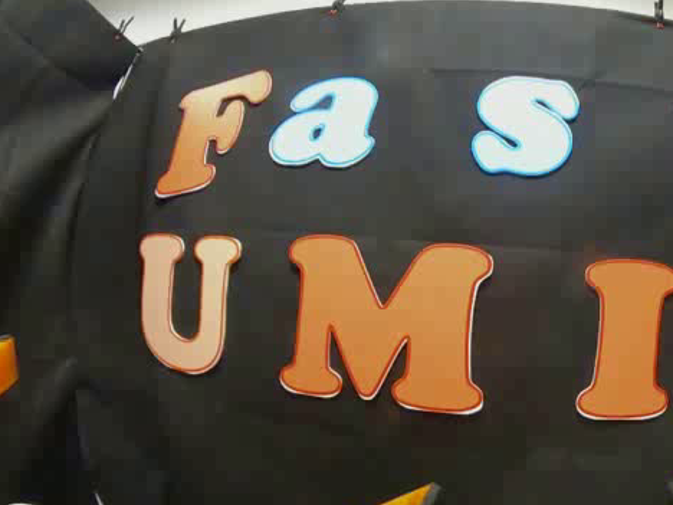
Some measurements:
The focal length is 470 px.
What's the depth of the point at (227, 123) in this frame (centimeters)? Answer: Approximately 98.9 cm.
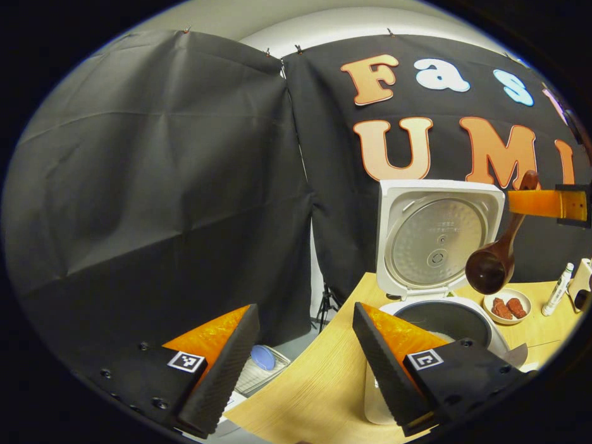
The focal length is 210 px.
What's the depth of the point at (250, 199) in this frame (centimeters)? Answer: Approximately 69.3 cm.
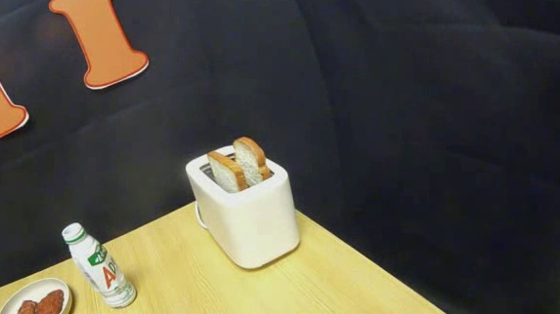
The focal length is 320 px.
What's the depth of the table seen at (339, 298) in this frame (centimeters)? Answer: Approximately 41.9 cm.
